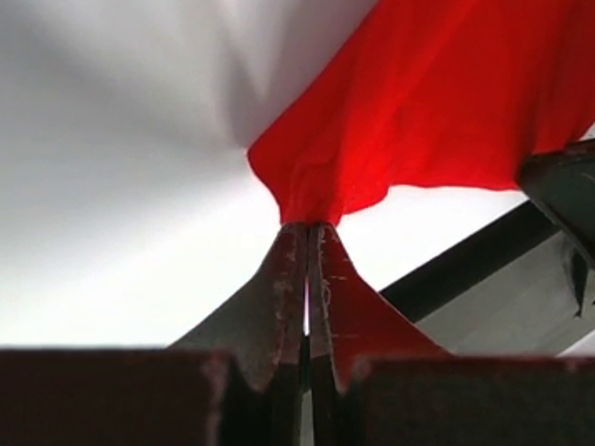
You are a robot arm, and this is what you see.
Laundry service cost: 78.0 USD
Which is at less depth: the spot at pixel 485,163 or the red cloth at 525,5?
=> red cloth at 525,5
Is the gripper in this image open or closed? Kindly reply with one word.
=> Closed
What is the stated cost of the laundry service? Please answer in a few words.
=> 78.0 USD
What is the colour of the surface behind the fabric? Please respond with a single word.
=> White
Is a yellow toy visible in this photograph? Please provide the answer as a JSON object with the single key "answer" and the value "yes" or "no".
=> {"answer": "no"}
